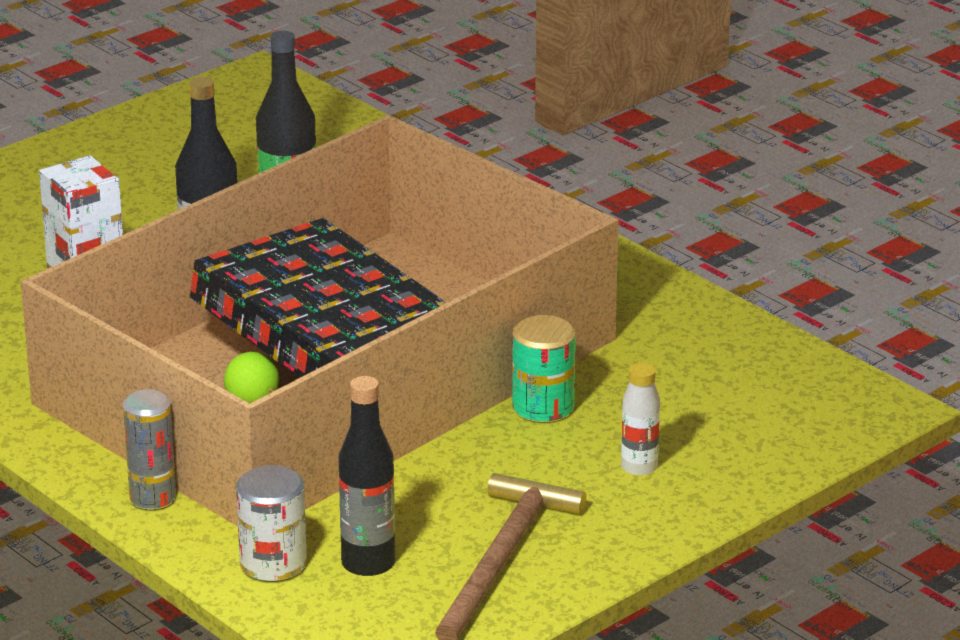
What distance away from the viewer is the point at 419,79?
600.7 centimetres

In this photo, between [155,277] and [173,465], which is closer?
[173,465]

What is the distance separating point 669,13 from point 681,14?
0.115 feet

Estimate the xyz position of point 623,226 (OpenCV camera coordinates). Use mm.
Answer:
(254, -166, 5502)

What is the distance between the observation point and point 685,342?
3841mm

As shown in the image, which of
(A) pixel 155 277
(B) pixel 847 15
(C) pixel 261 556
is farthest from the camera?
(B) pixel 847 15

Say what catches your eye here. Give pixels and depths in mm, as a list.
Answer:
- box [308, 294]: 3684 mm

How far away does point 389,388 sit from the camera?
11.666ft

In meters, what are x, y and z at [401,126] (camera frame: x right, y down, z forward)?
(-0.101, -0.248, 3.978)

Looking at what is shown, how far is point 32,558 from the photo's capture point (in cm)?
462.4

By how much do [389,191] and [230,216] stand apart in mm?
282

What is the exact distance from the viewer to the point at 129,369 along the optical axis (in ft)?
11.596

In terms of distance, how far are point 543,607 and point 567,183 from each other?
2347 mm

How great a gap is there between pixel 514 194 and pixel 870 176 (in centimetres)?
191.9

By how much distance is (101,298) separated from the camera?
3.729 meters

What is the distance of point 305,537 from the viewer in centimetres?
340.9

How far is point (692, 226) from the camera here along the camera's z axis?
5.502 metres

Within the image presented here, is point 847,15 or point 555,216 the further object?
point 847,15
